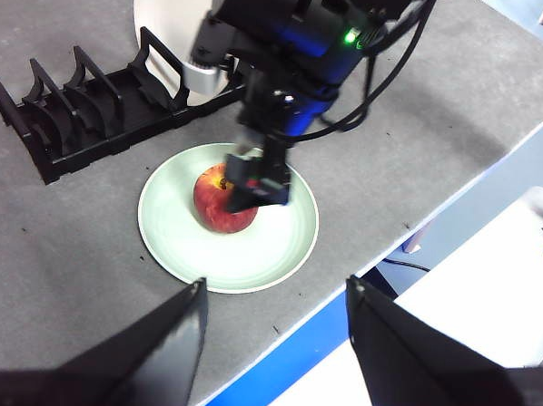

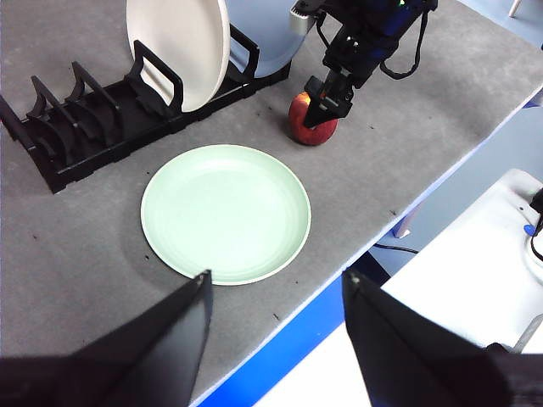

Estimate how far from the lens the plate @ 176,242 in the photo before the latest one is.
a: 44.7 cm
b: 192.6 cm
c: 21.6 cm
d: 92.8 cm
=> a: 44.7 cm
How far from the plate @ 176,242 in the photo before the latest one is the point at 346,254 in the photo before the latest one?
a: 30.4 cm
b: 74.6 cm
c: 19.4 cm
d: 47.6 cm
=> c: 19.4 cm
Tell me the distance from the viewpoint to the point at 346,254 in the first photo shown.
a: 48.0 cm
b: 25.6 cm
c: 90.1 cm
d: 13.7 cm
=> a: 48.0 cm
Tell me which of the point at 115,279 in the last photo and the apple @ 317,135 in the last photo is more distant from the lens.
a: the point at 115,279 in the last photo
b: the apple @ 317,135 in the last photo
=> b: the apple @ 317,135 in the last photo
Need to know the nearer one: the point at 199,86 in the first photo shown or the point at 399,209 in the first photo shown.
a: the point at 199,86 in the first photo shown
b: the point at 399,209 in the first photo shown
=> a: the point at 199,86 in the first photo shown
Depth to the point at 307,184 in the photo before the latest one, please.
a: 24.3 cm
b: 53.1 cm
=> b: 53.1 cm
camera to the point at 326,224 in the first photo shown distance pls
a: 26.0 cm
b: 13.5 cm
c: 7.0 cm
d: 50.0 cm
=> d: 50.0 cm
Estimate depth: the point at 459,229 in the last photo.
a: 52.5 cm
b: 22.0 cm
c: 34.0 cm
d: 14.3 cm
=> a: 52.5 cm
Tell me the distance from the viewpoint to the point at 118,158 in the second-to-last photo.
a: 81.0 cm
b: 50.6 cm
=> b: 50.6 cm
